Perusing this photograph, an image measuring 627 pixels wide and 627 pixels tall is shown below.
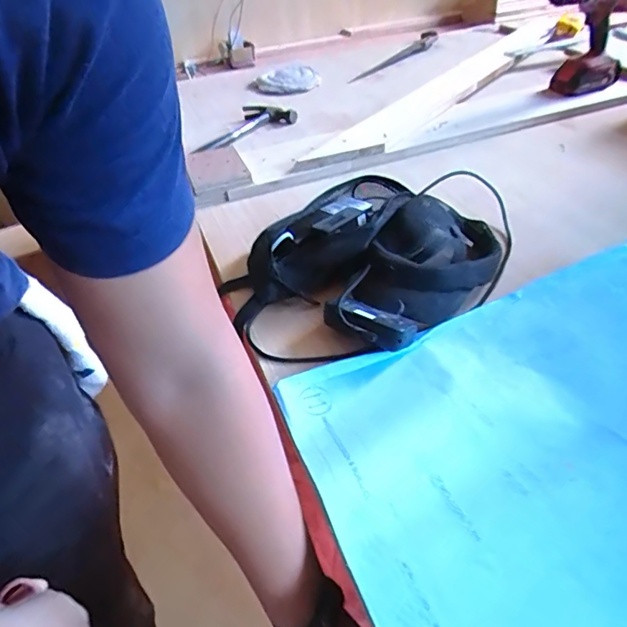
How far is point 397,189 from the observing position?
69.0cm

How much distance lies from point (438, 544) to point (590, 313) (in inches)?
12.30

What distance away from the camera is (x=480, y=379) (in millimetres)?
505

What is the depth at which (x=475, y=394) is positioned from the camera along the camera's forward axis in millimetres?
489

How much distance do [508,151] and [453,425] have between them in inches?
26.35

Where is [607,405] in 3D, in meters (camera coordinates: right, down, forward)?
(0.277, 0.087, 0.460)

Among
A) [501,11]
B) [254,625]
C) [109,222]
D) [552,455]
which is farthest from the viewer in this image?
[501,11]

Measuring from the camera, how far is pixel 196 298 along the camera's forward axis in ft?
1.062

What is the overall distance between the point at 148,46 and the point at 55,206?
3.61 inches

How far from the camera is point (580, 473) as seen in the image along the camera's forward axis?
417 mm

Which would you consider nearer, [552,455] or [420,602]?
[420,602]

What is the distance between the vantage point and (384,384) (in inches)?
20.15

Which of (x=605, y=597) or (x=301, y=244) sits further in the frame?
(x=301, y=244)

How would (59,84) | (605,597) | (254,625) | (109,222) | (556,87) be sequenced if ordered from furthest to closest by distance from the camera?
(556,87) > (254,625) > (605,597) > (109,222) > (59,84)

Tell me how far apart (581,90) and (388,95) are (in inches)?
17.46

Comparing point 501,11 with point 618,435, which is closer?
point 618,435

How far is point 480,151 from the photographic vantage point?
938mm

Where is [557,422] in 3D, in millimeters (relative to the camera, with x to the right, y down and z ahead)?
(227, 102, 457)

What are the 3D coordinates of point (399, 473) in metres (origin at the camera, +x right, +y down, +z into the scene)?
(0.076, 0.141, 0.433)

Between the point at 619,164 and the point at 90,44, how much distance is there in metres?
0.909

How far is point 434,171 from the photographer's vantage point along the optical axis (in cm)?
94.4

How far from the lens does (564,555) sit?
1.201 feet

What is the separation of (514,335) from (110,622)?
57.8 cm
